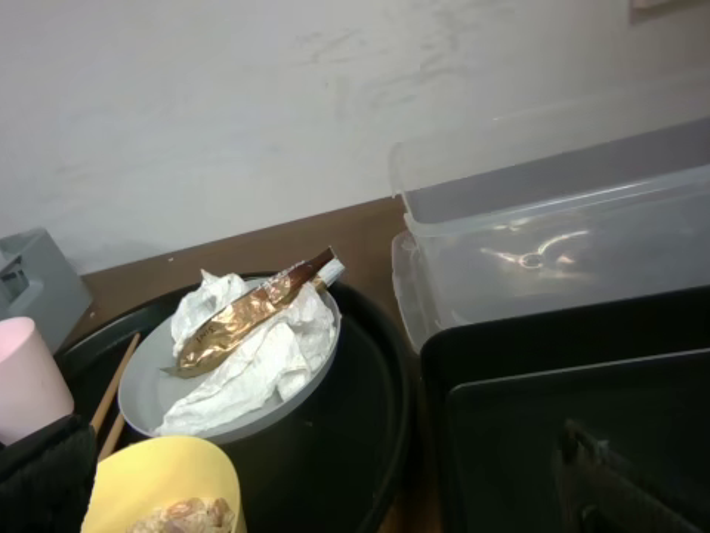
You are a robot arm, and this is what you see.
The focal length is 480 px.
**Question:** If I draw an arrow from the gripper to the brown-gold wrapper, does it point left or right?
**Answer:** left

**Question:** Cropping away the half of the image without the brown-gold wrapper, which half would be kept, left or right?
**Answer:** left

